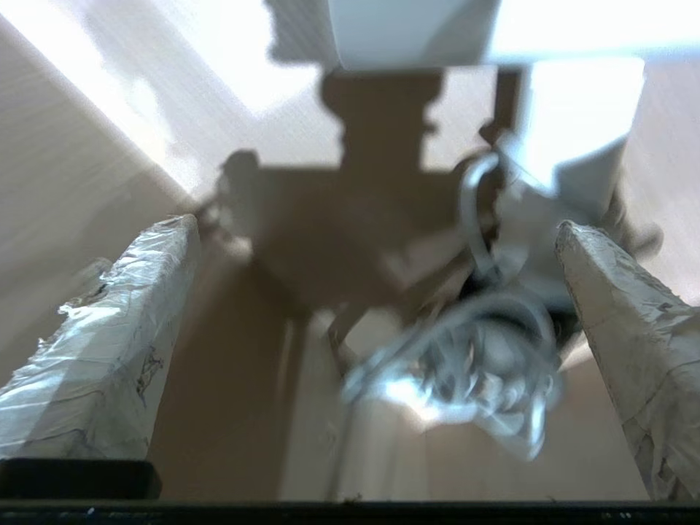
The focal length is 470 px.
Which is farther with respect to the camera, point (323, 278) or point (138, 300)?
point (323, 278)

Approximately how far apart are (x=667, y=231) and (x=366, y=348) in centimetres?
14.3

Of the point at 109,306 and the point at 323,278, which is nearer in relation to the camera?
the point at 109,306

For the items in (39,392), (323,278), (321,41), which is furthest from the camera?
(323,278)

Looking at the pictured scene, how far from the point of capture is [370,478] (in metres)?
0.21

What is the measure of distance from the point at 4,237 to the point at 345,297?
5.31 inches

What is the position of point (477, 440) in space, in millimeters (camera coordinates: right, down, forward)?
(64, 90, 237)

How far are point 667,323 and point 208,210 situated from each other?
0.17m

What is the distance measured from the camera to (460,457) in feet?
0.78

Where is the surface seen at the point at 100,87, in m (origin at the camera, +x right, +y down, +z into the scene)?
(-0.095, -0.067, 0.177)

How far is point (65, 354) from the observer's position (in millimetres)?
75

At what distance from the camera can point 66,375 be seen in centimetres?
7.2

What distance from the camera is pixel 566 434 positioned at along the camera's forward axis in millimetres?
208

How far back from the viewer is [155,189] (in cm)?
19.7

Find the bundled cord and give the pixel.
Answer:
(479, 364)

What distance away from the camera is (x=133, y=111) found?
0.596ft

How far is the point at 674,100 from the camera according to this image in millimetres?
165

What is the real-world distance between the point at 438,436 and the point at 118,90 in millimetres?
224
